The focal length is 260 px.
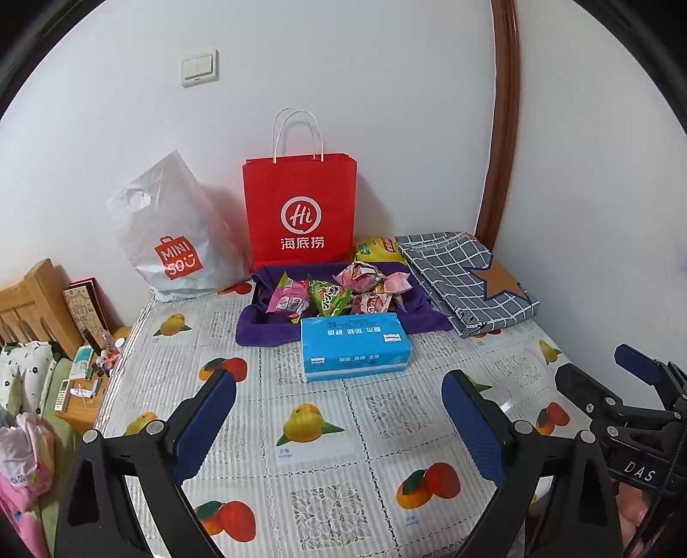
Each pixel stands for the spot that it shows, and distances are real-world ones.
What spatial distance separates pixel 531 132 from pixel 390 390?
2.446 ft

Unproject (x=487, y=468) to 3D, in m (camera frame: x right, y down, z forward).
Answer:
(0.048, 0.055, 0.062)

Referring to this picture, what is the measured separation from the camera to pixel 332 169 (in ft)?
1.556

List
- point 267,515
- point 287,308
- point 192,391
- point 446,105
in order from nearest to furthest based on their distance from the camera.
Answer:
point 267,515, point 192,391, point 287,308, point 446,105

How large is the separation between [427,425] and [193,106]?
0.750m

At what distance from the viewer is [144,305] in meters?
0.669

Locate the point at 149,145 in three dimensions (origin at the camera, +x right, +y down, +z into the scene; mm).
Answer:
(-448, -362, 425)

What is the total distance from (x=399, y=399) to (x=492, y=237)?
655mm

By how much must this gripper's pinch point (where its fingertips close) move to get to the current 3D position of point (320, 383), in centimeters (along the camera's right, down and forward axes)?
(-2.7, 9.1, 24.4)

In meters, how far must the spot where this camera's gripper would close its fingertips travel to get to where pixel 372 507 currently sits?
0.221

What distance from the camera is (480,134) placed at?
0.571 metres

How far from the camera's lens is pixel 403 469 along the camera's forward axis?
0.262 metres

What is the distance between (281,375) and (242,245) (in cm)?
36.9

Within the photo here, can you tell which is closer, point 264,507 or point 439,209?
point 264,507

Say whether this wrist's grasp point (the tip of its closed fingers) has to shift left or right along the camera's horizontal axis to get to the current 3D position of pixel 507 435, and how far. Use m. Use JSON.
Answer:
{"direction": "right", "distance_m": 0.052}

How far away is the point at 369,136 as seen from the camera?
0.545 m

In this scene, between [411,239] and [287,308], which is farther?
[411,239]

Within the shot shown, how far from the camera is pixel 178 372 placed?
36.8cm

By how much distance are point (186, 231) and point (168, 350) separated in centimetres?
22.9

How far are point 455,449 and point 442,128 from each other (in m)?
0.713

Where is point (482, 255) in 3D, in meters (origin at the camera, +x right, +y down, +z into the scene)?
(0.385, -0.114, 0.627)

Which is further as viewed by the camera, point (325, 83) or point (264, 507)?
point (325, 83)

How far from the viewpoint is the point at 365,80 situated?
0.452 meters

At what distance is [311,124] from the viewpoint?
0.503m

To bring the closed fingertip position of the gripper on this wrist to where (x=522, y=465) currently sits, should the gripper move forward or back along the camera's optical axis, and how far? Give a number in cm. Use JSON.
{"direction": "back", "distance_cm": 8.3}

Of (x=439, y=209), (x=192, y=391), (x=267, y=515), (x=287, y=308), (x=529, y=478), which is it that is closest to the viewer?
(x=529, y=478)

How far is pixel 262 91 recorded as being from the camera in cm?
42.8
